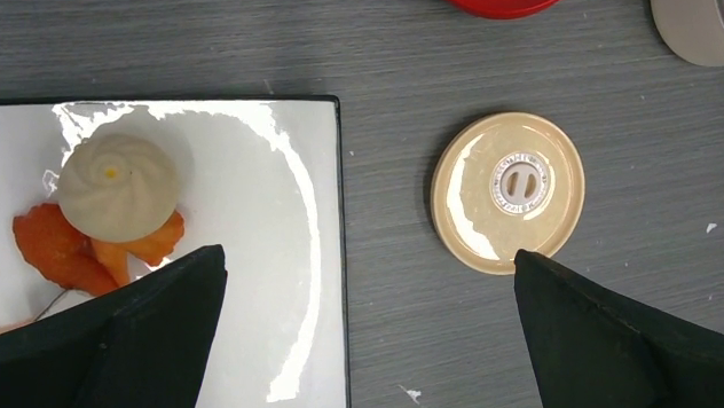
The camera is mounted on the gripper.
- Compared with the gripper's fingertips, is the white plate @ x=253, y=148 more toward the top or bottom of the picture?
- The white plate @ x=253, y=148 is nearer the top of the picture than the gripper's fingertips.
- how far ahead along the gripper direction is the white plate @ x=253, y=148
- That'd be 13.3 centimeters.
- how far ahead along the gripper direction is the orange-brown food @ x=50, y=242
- That'd be 7.5 centimeters.
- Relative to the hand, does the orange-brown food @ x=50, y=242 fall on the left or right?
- My answer: left.
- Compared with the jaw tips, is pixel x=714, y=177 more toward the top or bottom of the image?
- Pixel x=714, y=177 is closer to the top edge than the jaw tips.
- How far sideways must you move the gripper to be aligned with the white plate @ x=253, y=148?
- Close to 7.2 centimeters left.
